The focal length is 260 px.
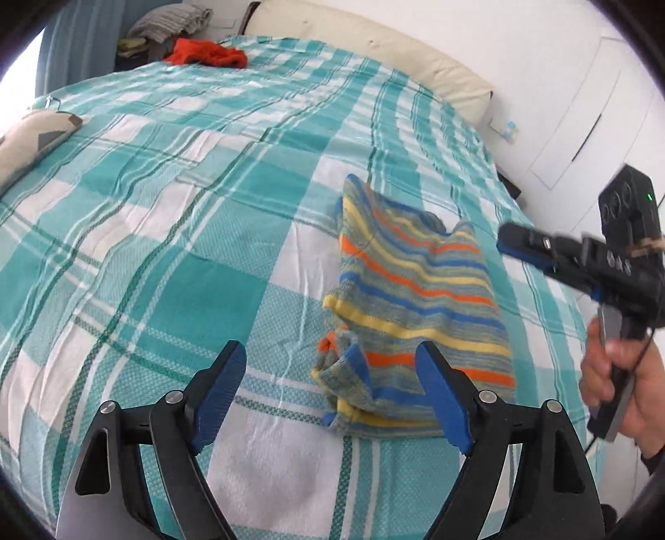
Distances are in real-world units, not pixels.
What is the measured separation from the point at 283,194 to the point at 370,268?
124 millimetres

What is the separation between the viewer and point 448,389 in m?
0.075

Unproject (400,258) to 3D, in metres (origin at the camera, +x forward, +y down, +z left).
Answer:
(0.250, -0.016, -0.071)

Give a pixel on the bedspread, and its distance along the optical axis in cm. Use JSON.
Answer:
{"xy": [175, 216], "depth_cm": 19.0}

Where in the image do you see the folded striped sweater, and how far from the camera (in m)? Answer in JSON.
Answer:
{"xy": [416, 299], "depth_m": 0.221}

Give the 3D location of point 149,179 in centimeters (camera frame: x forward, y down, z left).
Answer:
(20.1, -9.7, 18.3)

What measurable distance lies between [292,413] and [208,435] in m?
0.079

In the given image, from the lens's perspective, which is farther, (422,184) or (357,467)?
(422,184)

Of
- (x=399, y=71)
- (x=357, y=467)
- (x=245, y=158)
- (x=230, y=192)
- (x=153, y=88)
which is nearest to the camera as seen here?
(x=357, y=467)

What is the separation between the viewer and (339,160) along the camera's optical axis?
35.1 cm

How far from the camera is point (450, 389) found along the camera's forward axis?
2.94 inches

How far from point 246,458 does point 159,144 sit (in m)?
0.337

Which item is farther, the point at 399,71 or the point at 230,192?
the point at 399,71

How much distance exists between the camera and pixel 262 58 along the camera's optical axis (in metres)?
0.926

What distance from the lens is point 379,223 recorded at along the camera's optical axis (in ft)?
0.885

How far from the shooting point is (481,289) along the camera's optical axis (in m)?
0.225

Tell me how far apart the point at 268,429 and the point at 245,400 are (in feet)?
0.071

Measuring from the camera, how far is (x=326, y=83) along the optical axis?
3.053ft

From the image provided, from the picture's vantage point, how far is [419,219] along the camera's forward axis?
312 mm
